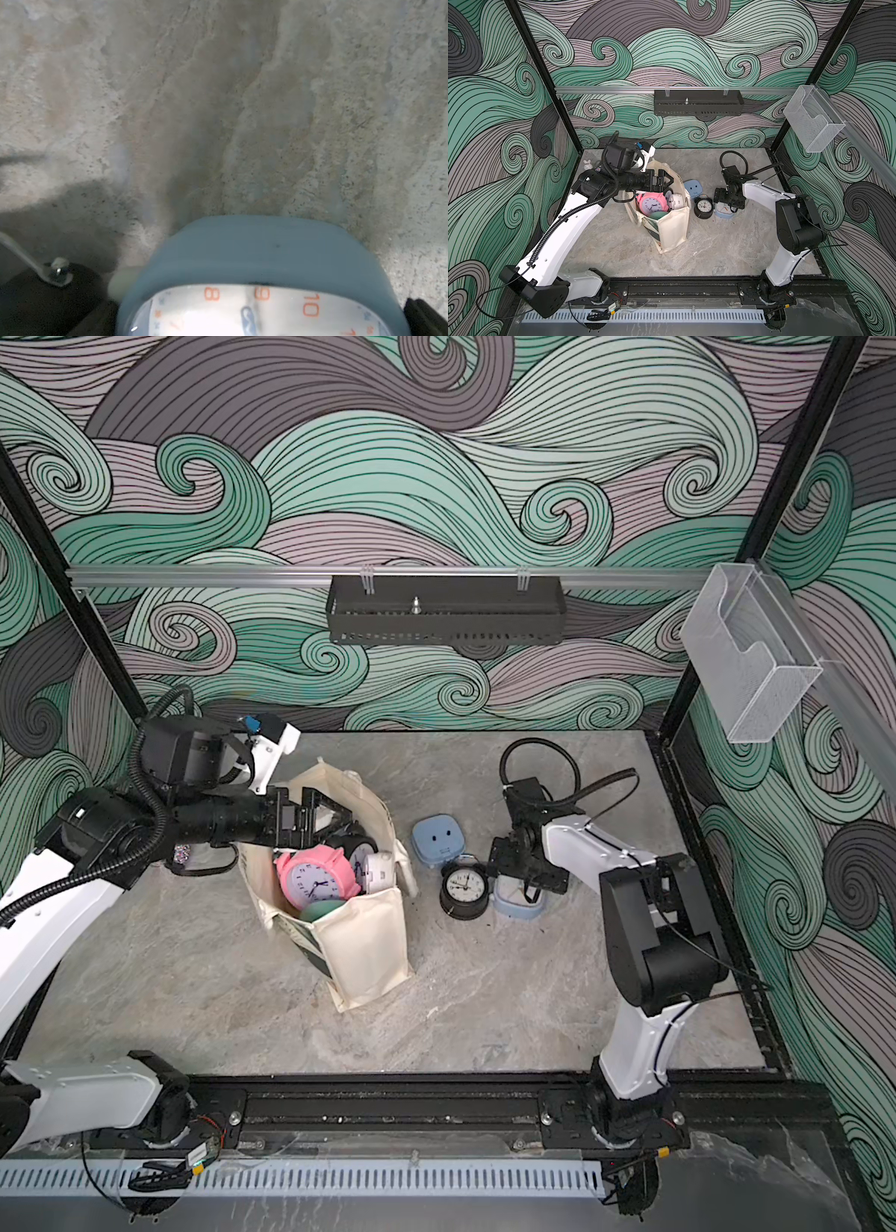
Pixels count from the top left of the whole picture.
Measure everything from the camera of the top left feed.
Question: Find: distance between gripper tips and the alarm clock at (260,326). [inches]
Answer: 0.6 in

